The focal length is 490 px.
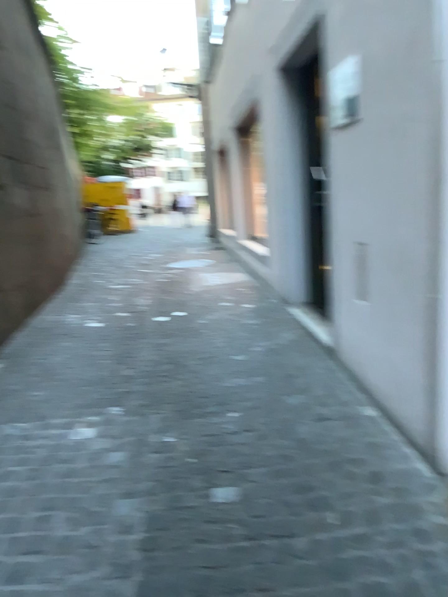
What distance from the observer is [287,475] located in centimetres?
207

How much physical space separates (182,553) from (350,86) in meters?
1.96

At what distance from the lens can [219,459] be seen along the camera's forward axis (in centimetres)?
224

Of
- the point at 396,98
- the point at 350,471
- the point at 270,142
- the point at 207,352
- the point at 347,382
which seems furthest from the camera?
the point at 270,142

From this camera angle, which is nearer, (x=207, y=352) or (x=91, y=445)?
(x=91, y=445)

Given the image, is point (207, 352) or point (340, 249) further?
point (207, 352)

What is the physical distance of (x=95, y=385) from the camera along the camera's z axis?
126 inches

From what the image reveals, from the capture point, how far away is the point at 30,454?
2379 mm

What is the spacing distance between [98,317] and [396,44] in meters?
3.73

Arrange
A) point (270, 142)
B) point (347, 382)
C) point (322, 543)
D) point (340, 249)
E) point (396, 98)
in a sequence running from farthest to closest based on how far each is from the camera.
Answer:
point (270, 142) > point (347, 382) > point (340, 249) > point (396, 98) > point (322, 543)

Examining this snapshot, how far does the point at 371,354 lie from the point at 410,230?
0.64 metres

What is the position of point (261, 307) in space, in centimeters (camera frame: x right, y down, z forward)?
(37, 15, 480)

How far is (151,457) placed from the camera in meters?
2.32

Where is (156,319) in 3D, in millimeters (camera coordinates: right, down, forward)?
(-625, 258, 4625)

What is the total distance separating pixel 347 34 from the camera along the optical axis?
2064 mm

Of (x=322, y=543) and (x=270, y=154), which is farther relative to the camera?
(x=270, y=154)

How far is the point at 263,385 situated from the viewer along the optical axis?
299 cm

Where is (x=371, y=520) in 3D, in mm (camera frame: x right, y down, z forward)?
(529, 816, 1765)

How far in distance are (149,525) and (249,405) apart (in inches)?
39.3

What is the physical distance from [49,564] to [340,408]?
1.55 metres

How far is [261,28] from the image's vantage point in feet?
11.8

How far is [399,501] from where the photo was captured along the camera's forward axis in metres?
1.85

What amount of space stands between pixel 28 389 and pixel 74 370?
38cm
